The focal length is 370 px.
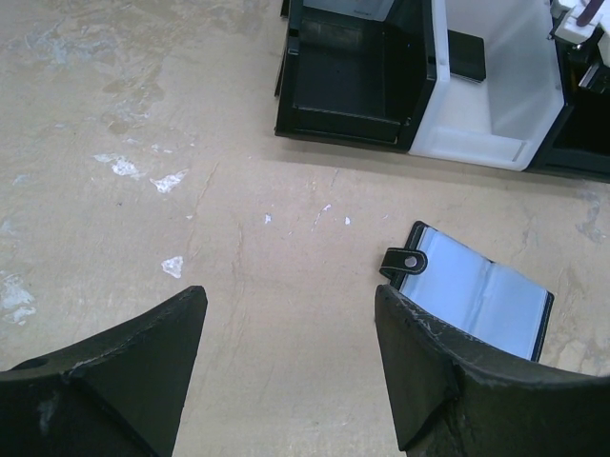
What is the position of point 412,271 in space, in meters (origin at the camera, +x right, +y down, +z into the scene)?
(0.082, 0.032, 0.296)

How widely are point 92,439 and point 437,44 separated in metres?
0.329

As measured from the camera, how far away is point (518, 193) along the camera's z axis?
0.379m

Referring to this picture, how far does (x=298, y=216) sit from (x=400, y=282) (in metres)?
0.105

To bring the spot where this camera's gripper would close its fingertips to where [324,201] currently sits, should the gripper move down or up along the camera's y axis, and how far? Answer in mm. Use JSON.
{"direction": "up", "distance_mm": 52}

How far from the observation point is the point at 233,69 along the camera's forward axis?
1.121 feet

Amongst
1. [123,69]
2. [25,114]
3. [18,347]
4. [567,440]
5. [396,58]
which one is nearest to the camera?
[567,440]

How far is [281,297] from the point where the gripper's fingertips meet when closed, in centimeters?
16.0

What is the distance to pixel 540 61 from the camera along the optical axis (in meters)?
0.328

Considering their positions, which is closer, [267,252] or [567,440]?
[567,440]

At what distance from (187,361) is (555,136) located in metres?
0.357

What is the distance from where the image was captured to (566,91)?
31.3 cm

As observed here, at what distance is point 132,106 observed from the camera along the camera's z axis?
1.029 ft

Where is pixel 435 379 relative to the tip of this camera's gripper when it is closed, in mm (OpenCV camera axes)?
(36, 8, -67)

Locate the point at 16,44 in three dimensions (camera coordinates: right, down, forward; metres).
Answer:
(-0.243, -0.155, 0.304)

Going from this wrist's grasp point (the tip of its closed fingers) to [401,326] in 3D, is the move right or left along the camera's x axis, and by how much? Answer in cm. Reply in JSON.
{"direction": "right", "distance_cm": 3.5}

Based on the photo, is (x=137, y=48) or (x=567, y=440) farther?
(x=137, y=48)

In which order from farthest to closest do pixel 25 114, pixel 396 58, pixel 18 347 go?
pixel 396 58 → pixel 25 114 → pixel 18 347

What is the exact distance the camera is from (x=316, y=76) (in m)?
0.354

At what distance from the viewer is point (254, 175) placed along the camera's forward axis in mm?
323

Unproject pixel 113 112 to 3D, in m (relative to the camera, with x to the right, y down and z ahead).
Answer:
(-0.165, -0.100, 0.309)

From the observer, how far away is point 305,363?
0.298 metres

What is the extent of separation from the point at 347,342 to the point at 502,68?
31.5 cm

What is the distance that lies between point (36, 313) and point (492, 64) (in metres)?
0.476

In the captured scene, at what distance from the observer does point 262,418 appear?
282 mm

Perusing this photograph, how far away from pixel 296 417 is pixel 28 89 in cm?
34.0
